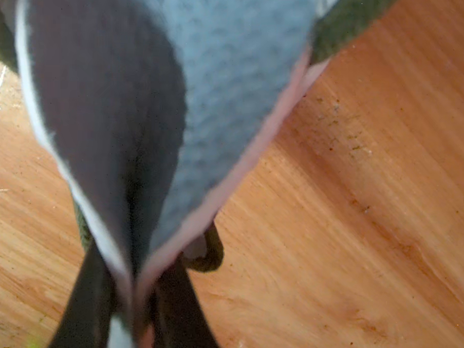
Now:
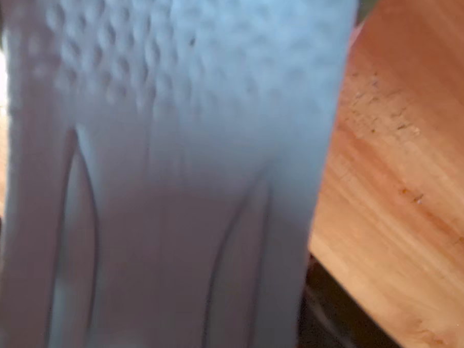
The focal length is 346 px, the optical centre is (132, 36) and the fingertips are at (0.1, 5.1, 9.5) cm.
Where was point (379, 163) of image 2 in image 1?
[333, 176]
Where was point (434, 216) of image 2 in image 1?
[378, 224]
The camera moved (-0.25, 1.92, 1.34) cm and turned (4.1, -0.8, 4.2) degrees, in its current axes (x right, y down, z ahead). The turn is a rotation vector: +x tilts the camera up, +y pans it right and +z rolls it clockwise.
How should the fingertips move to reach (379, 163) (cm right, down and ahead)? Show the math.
In image 1: (333, 176)
Lens distortion: small, but non-square pixels can throw off triangulation
Estimated depth ≈ 17.5 cm
Right of the camera ≈ 12.5 cm
Down from the camera ≈ 6.0 cm
Offset = (right, down, depth) - fingertips = (12.5, 6.0, 17.5) - (0.1, 5.1, 9.5) = (12.4, 0.9, 8.0) cm
Would the fingertips close on that exact spot? no
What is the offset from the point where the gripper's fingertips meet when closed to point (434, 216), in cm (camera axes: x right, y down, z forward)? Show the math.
In image 1: (378, 224)
Lens distortion: small, but non-square pixels can throw off triangulation
Estimated depth ≈ 18.4 cm
Right of the camera ≈ 16.1 cm
Down from the camera ≈ 8.9 cm
Offset = (right, down, depth) - fingertips = (16.1, 8.9, 18.4) - (0.1, 5.1, 9.5) = (16.0, 3.8, 8.9) cm
Would the fingertips close on that exact spot? no
